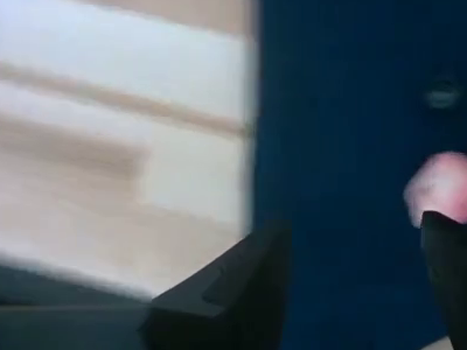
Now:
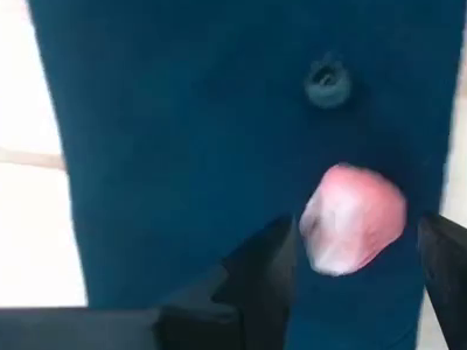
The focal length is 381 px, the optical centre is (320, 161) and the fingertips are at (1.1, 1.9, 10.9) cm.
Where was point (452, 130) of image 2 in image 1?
out of view
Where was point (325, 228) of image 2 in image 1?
[430, 195]
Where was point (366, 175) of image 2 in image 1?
[466, 162]
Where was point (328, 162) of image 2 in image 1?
[436, 151]
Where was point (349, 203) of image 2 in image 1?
[451, 179]
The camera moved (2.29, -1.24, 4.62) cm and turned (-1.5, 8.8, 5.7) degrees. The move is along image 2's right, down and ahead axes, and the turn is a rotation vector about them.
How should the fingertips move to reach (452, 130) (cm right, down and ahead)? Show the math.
In image 1: out of view, so can't triangulate
Depth ≈ 12.5 cm
Right of the camera = (x − centre x) × depth ÷ focal length = (452 − 320) × 12.5 ÷ 381 = 4.3 cm
Down from the camera = (y − centre y) × depth ÷ focal length = (130 − 161) × 12.5 ÷ 381 = -1.0 cm
Offset = (right, down, depth) − fingertips = (4.3, -1.0, 12.5) − (1.1, 1.9, 10.9) = (3.2, -2.9, 1.6) cm
Between the fingers? no
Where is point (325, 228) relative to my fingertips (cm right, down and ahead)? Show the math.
In image 1: (430, 195)
Lens distortion: small
Without the rotation = (430, 195) rotated by (1.5, -8.8, -5.7) degrees = (371, 176)
Shift in y = 176 − 228 = -52 px
Pixels from centre = 176 − 161 = 15 px
Depth = (focal length × move down − pixels from centre × move ahead) ÷ shift = (381 × (-1.24) − 15 × 4.62) ÷ (-52) = (-472.44 − 69.3) ÷ (-52) = -541.74 ÷ (-52) = 10.4 cm
Right of the camera = (x − centre x) × depth ÷ focal length = (325 − 320) × 10.4 ÷ 381 = 0.1 cm
Down from the camera = (y − centre y) × depth ÷ focal length = (228 − 161) × 10.4 ÷ 381 = 1.8 cm
Offset = (right, down, depth) − fingertips = (0.1, 1.8, 10.4) − (1.1, 1.9, 10.9) = (-1.0, -0.1, -0.5) cm
Between the fingers? yes
